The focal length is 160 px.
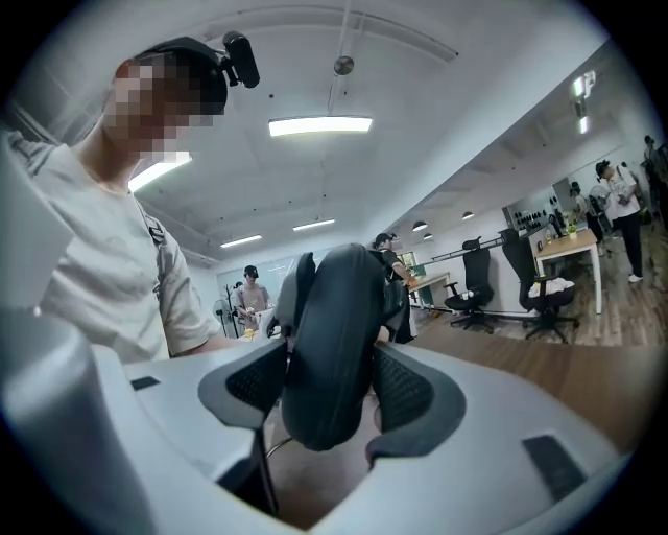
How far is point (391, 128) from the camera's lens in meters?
2.359

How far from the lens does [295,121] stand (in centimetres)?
132.0

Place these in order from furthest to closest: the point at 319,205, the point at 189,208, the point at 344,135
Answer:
the point at 319,205, the point at 189,208, the point at 344,135

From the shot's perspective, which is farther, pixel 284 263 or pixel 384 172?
pixel 284 263

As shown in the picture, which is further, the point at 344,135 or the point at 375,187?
the point at 375,187

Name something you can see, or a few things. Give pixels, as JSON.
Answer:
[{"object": "case", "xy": [334, 333]}]

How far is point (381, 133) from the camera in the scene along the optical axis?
2.479 meters

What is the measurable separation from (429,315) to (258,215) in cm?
513.1

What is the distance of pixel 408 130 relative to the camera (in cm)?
216.7

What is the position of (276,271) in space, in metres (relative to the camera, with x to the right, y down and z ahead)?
(-1.861, 0.241, 5.136)

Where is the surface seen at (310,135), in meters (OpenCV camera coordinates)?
(-0.365, -2.262, 2.305)

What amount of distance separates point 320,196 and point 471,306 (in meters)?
4.324

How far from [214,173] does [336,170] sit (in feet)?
8.830

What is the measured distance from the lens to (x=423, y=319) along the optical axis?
267.9 centimetres

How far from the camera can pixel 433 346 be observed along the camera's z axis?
1.780 ft

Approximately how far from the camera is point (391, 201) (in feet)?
11.361

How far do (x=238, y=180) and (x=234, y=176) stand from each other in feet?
0.503

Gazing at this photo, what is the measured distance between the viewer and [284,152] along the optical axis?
2.554m
